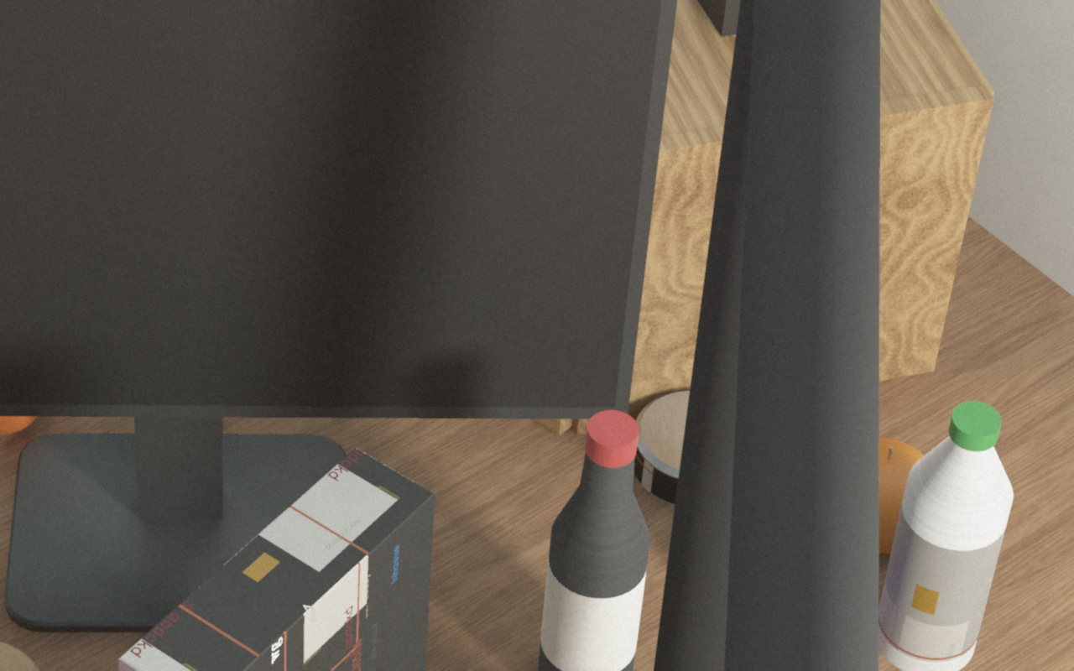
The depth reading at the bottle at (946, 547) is 6 ft.
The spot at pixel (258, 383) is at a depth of 6 ft.
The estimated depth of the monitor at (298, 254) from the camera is 6 ft.
